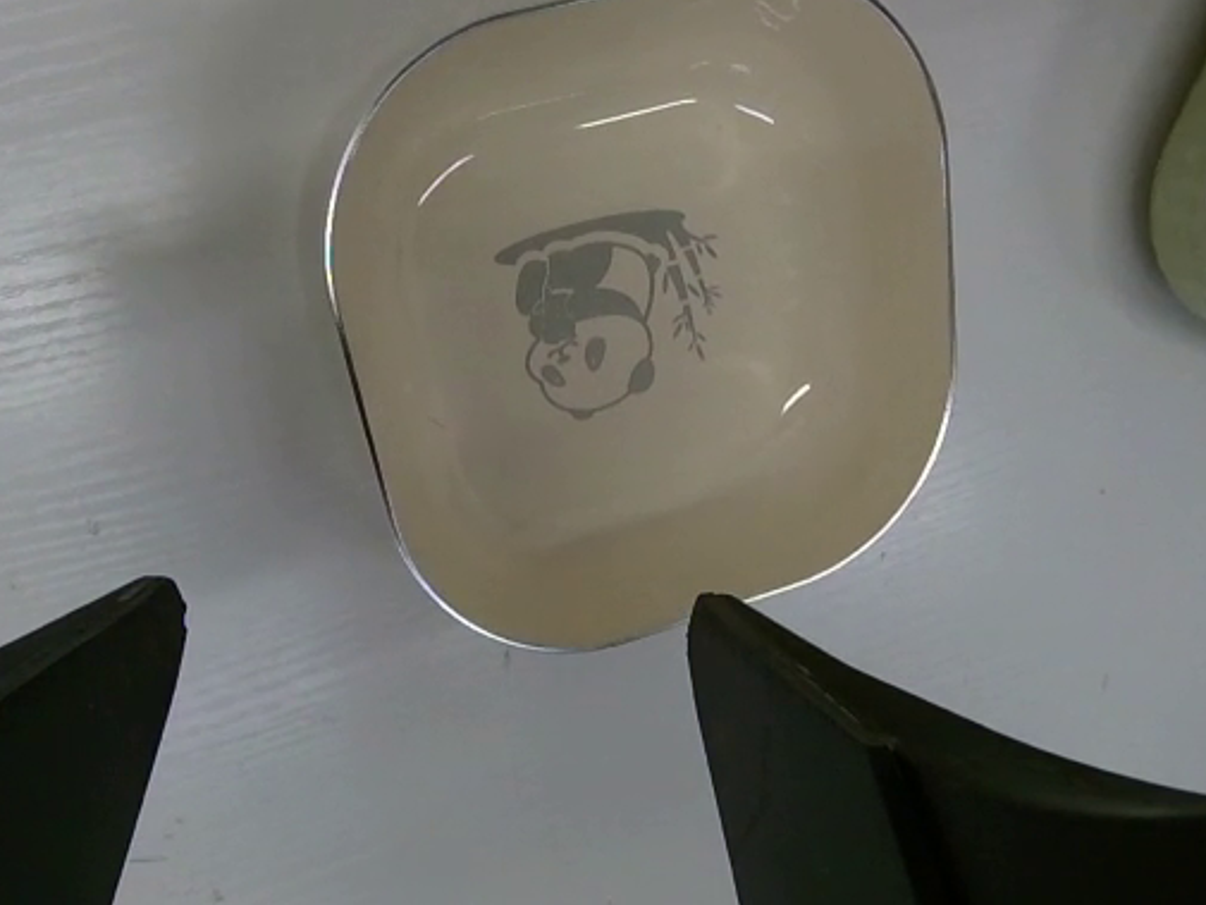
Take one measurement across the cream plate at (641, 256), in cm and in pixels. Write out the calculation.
True span: about 14.7 cm
Edges: (353, 381), (949, 232)
Apparent span = sqrt((949 - 353)^2 + (381 - 232)^2) = 614 px
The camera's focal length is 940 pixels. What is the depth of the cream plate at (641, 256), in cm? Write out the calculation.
Distance = focal length * true span / apparent span = 940 * 14.7 / 614 = 22.5 cm
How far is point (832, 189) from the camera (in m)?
0.242
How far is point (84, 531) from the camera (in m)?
0.229
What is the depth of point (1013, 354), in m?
0.272
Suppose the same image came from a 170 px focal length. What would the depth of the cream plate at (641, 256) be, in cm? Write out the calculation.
Distance = focal length * true span / apparent span = 170 * 14.7 / 614 = 4.1 cm
